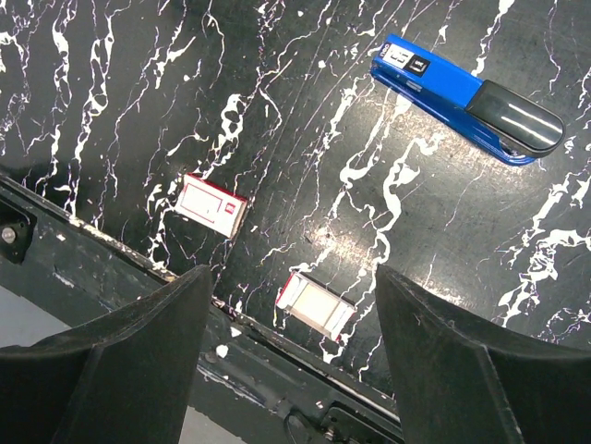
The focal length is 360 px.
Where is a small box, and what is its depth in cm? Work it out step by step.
Location: (204, 203)
Edge pixels: (181, 192), (241, 220)
Span in the image = sqrt((241 - 181)^2 + (220 - 192)^2) = 66 px
Physical span ≈ 6.8 cm
Distance = focal length * physical span / span in the image = 360 * 6.8 / 66 = 37.1 cm
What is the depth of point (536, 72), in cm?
28.3
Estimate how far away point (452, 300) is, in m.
0.33
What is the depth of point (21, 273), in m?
0.46
